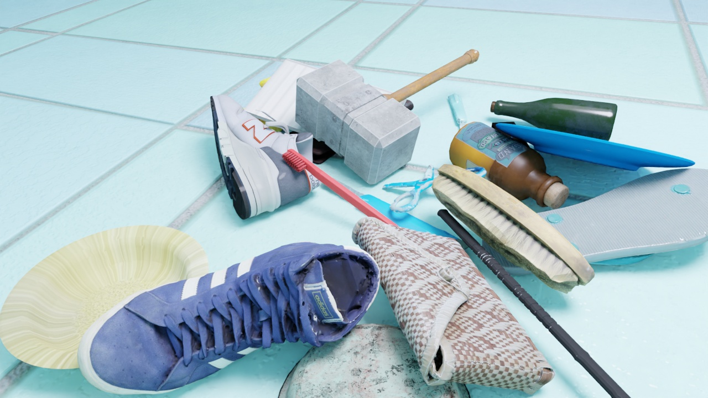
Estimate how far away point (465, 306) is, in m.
0.420
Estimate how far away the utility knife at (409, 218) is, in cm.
61.0
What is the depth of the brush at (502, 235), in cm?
51.3
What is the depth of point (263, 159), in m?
0.640
